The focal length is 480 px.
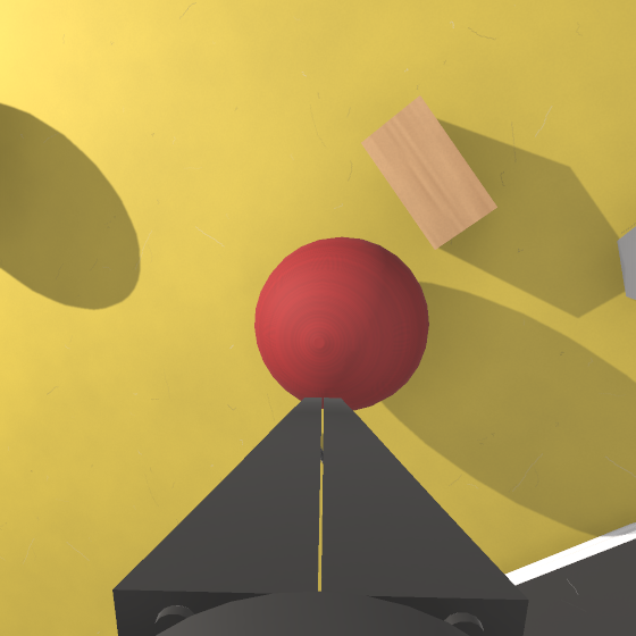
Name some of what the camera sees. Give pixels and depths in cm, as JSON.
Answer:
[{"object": "ball", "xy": [342, 321], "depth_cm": 15.5}, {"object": "block", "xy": [428, 173], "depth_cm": 17.5}]

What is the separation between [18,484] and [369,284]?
264 millimetres

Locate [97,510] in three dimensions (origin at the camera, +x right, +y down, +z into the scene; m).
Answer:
(-0.128, 0.112, 0.280)

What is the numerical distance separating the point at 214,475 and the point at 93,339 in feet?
0.320

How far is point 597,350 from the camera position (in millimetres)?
197

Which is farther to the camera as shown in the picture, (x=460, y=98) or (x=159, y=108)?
(x=159, y=108)

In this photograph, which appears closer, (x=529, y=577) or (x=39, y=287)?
(x=529, y=577)

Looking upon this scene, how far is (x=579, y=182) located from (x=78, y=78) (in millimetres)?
233

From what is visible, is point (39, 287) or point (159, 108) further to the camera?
point (39, 287)

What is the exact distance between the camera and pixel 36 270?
0.262 metres

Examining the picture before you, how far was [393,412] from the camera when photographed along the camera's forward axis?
224 mm

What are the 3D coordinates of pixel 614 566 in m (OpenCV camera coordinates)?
(0.124, 0.103, 0.202)

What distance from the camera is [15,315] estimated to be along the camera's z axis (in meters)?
0.271

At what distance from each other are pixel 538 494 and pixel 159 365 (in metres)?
0.192

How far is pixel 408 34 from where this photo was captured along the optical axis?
195 millimetres

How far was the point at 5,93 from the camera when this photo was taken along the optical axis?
0.248 meters

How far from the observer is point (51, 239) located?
25.6cm

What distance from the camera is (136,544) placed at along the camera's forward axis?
277mm
